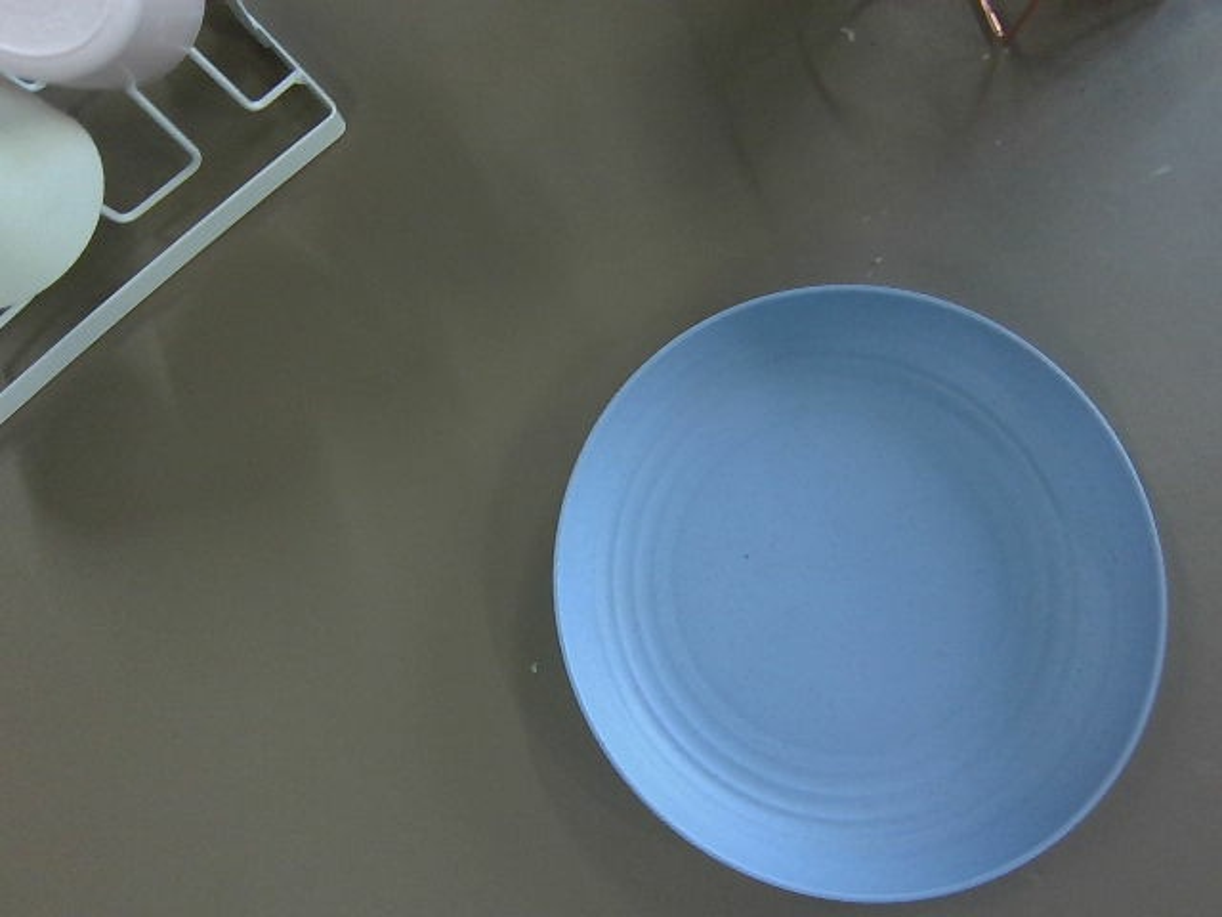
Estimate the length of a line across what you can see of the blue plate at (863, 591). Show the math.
Physical span ≈ 22.8 cm
Opposite edges: (556, 594), (1163, 594)
Span in pixels = 1163 - 556 = 607 px
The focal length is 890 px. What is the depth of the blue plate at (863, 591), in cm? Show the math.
Distance = focal length · physical span / span in pixels = 890 · 22.8 / 607 = 33.4 cm
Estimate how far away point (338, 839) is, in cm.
34.3
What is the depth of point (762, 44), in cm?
39.4
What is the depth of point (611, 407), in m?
0.337
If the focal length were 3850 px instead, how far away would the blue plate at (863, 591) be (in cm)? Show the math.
Distance = focal length · physical span / span in pixels = 3850 · 22.8 / 607 = 144.6 cm
